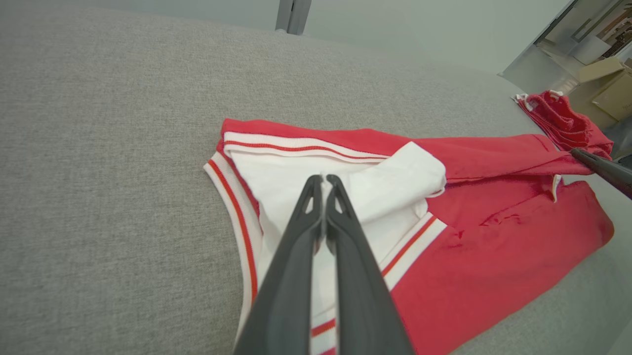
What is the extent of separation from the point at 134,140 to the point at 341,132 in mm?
161

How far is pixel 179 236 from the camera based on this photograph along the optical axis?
0.138m

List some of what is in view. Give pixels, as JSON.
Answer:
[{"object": "white cloth", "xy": [324, 178]}]

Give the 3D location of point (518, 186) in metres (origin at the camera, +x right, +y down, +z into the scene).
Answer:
(0.229, 0.022, 0.270)

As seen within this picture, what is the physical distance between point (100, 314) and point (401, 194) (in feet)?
0.570

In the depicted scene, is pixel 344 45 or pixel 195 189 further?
pixel 344 45

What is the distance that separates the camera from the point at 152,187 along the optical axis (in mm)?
149

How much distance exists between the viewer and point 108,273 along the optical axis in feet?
0.386

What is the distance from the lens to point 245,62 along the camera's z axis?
25.5 cm

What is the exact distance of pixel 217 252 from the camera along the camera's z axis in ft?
0.459

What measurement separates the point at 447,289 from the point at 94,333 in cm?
20.8

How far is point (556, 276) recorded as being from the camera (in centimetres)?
22.0

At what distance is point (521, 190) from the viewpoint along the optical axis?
26.8cm

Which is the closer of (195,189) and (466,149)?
(195,189)

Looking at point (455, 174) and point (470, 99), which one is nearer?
point (455, 174)

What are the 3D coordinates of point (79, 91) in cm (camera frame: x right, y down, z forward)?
(-18.2, -5.8, 17.2)

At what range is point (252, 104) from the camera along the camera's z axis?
0.714 ft

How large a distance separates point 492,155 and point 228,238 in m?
0.269
